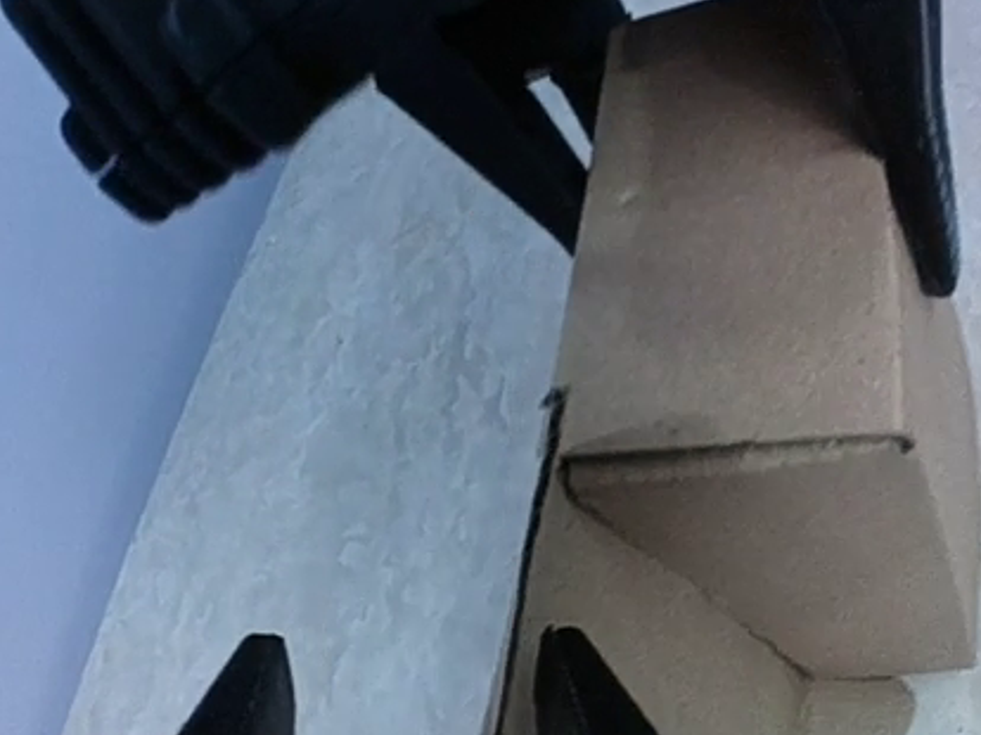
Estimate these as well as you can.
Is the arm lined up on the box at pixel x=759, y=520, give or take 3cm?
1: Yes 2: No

2

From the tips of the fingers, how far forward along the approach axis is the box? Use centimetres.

1.5cm

